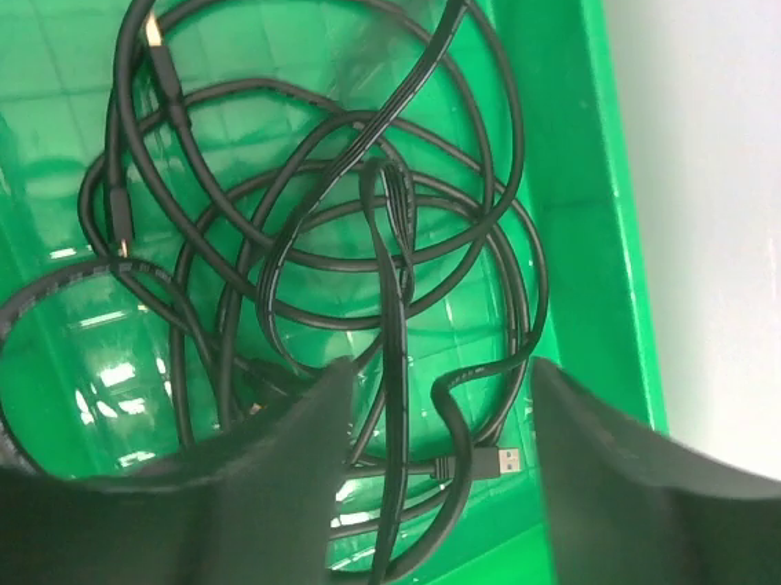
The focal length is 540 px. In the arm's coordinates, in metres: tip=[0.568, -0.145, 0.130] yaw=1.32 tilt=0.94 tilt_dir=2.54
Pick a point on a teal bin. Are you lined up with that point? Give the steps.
Teal bin: at (84, 368)
Where the gripper would land if it went straight down: (345, 351)
Offset right in the image ~ -0.099 m
Offset up in the image ~ -0.003 m
Image right, in the arm's axes = (cos(yaw), sin(yaw)) = (cos(1.32), sin(1.32)) = (0.248, 0.969)
Image up, in the arm's axes = (-sin(yaw), cos(yaw)) = (-0.969, 0.248)
Move = offset right * image right + offset up * image up = -0.099 * (0.248, 0.969) + (-0.003) * (-0.969, 0.248) = (-0.022, -0.097) m
Goal = tip + move = (0.568, -0.145) + (-0.022, -0.097) = (0.546, -0.242) m
Length of the move = sqrt((-0.022)**2 + (-0.097)**2) = 0.099 m
Lined up (within 0.02 m)? 0.099 >= 0.02, so no
